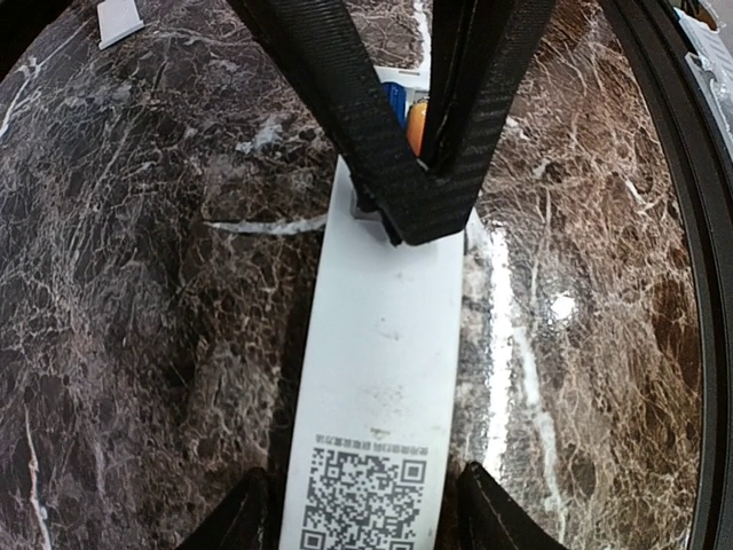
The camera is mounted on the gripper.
more distant of the point at <594, 52> / the point at <119, 359>	The point at <594, 52>.
nearer item, the point at <175, 108> vs the point at <331, 352>	The point at <331, 352>.
greater camera distance (the point at <489, 151>, the point at <69, 107>)	The point at <69, 107>.
the point at <331, 352>–the point at <489, 151> distance	55 millimetres.
distance camera to the point at <314, 450>	80 millimetres.
